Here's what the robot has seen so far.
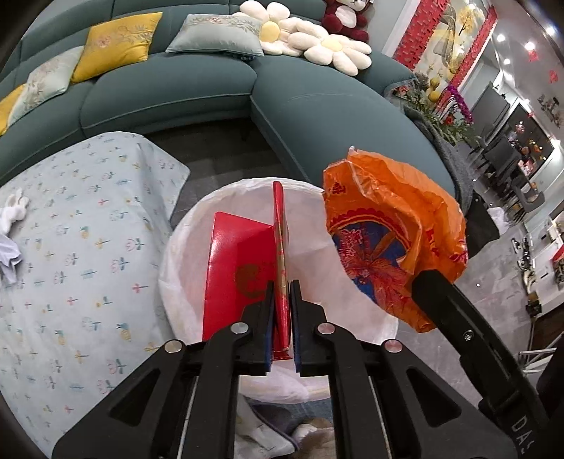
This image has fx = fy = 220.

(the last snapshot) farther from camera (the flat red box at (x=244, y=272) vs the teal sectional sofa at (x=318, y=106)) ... the teal sectional sofa
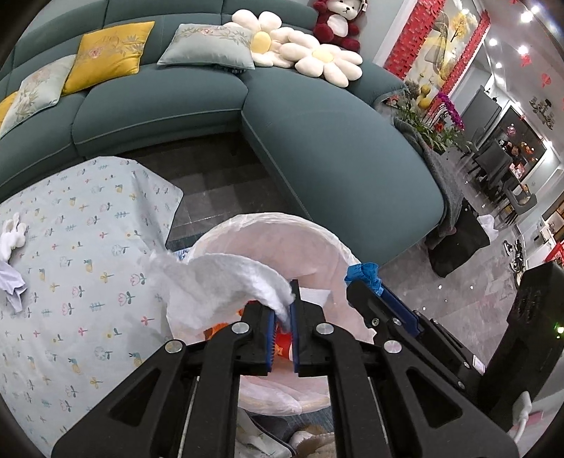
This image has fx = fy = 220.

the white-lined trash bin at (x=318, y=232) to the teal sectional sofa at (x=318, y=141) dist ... 37.4 cm
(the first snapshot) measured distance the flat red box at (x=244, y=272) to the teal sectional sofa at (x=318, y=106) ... 60.6 cm
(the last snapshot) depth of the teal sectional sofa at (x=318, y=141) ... 57.1 cm
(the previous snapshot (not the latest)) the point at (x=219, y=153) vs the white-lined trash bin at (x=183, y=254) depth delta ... 76.3 cm
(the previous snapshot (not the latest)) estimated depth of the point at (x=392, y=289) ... 10.5 cm
